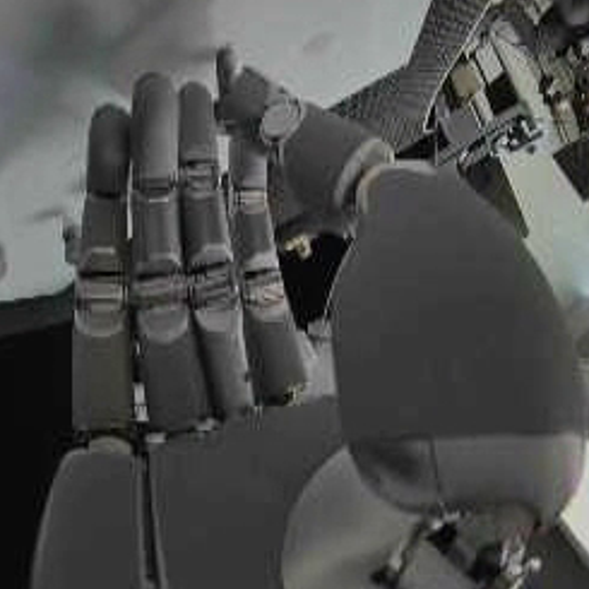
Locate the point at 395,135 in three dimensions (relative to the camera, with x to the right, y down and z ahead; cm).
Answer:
(15.6, -19.2, 44.9)

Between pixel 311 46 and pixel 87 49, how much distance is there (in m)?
0.106

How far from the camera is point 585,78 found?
5.361ft

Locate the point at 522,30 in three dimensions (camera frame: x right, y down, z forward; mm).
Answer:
(1652, -1443, 1586)

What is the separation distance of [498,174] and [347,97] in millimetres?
1429

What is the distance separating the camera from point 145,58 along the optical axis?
96 mm

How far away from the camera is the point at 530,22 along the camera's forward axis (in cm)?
153.3

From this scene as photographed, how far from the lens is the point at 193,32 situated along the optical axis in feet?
0.313

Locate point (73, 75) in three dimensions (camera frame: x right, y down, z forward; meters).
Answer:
(-0.079, -0.056, 0.085)

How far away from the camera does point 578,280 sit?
272.0cm

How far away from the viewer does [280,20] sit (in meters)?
0.110

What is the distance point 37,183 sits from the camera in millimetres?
123

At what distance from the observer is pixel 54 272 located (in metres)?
0.236

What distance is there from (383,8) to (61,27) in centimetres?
14.9

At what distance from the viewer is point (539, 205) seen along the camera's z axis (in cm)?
281.0

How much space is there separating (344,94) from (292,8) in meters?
0.128

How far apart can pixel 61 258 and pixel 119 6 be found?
203mm

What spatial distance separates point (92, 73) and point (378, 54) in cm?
17.4
